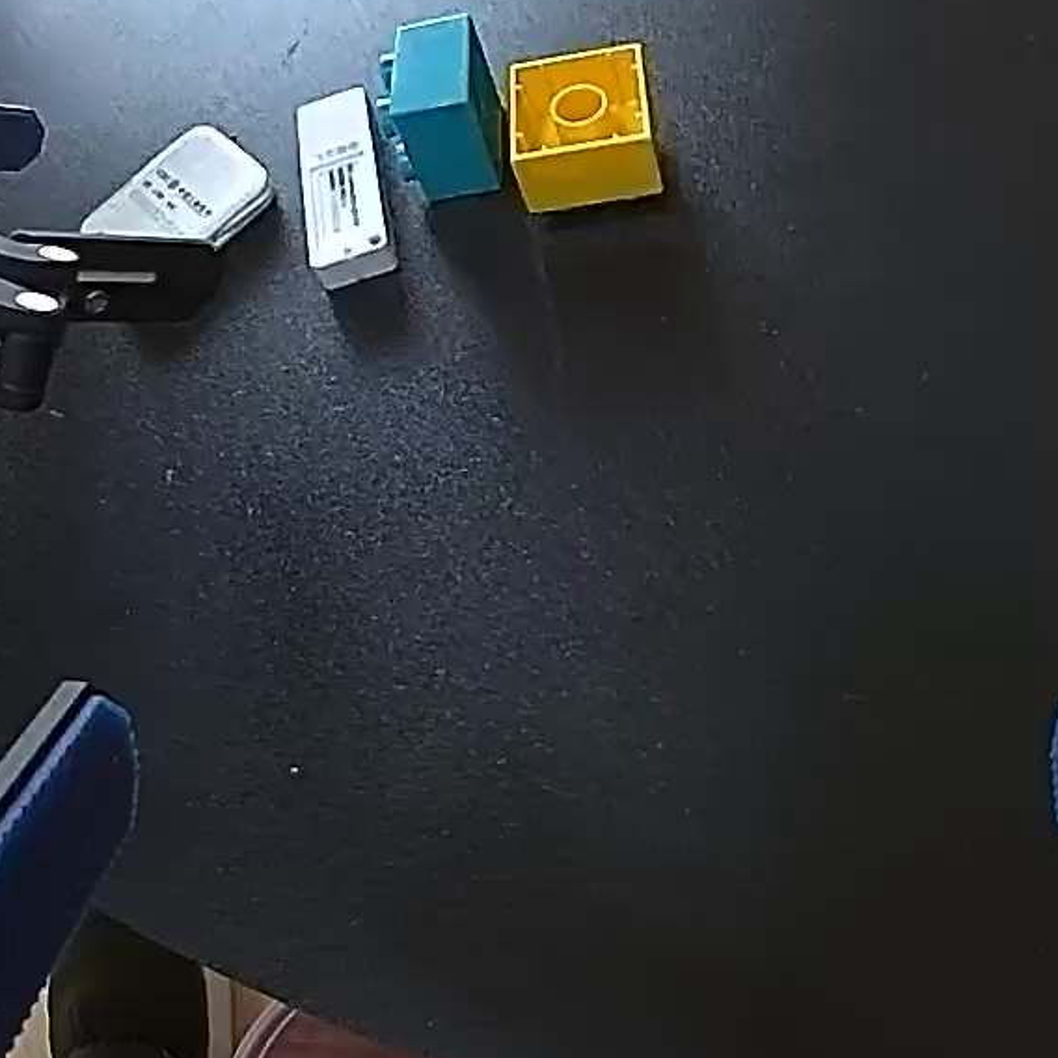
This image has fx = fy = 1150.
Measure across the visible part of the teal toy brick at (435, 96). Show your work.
Physical size ≈ 4.3 cm
Edges: (419, 23), (457, 196)
Size in pixels = √((457 - 419)² + (196 - 23)²) = 177 px
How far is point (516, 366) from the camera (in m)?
0.25
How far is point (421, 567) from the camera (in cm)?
22.6
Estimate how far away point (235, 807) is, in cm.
20.5
